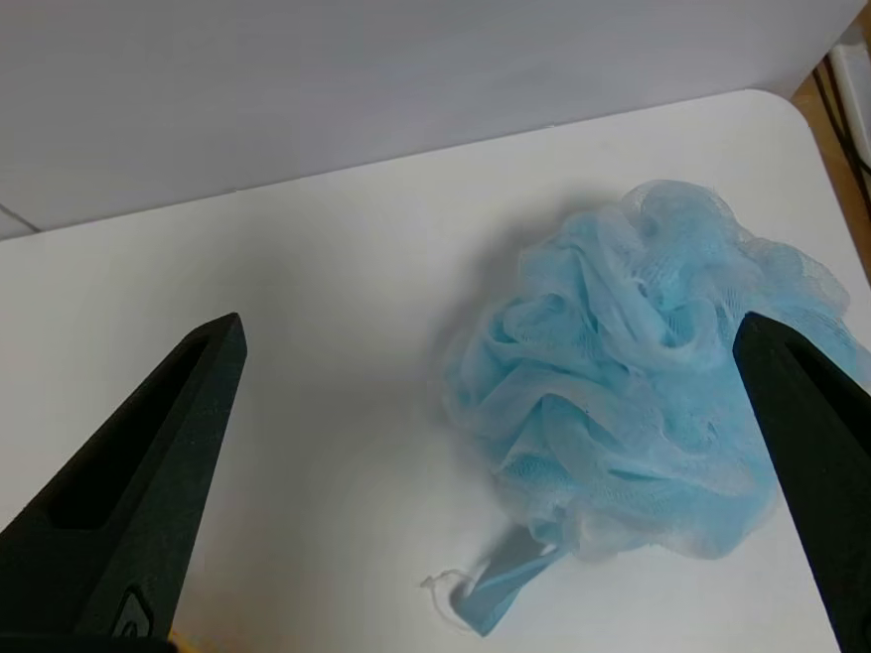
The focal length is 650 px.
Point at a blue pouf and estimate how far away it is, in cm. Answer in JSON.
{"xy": [647, 387], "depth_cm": 18.7}
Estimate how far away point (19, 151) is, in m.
0.271
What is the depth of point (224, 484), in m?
0.300
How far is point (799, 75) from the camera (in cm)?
33.4
